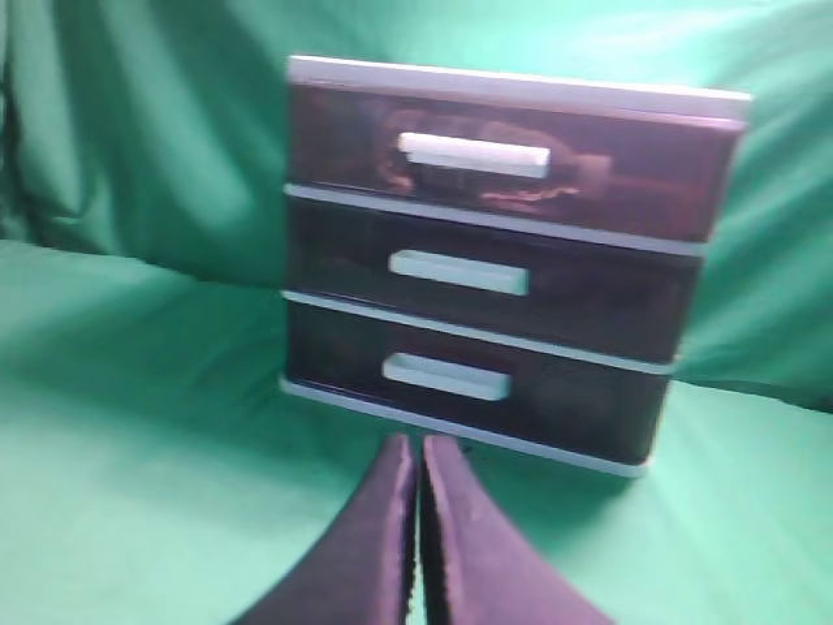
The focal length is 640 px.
(1) What's the actual width across the drawer at (624, 163)?
A) 1 inch
B) 4 inches
C) 2 inches
D) 6 inches
Solution: B
(2) Length of the drawer at (624, 163)?
A) 12 inches
B) 8 inches
C) 17 inches
Solution: A
